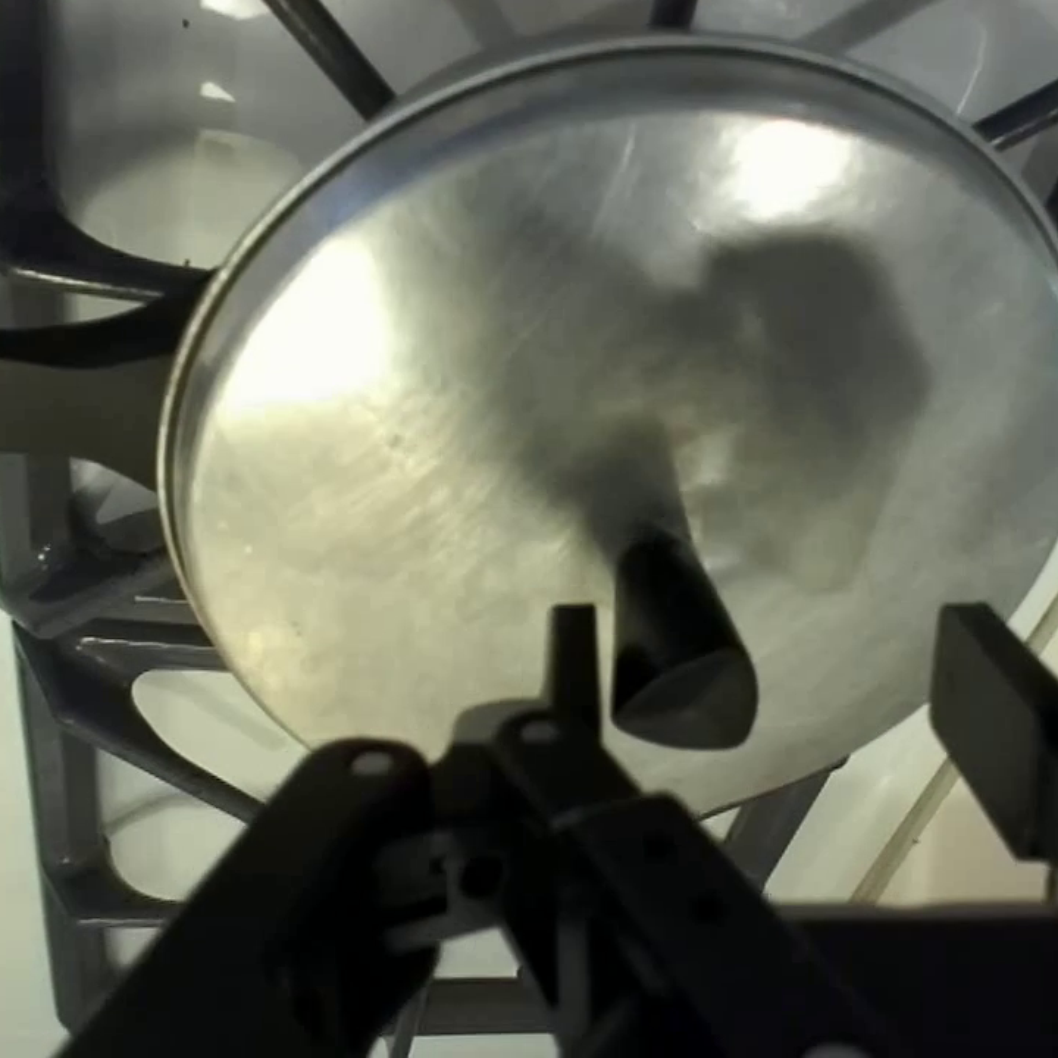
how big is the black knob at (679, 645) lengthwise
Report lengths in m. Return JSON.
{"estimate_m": 0.033}

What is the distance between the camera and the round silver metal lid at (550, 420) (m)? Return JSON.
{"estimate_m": 0.166}

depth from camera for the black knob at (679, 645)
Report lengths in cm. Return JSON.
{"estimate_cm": 15.7}

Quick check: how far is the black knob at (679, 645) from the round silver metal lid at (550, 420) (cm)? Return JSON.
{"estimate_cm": 4.0}

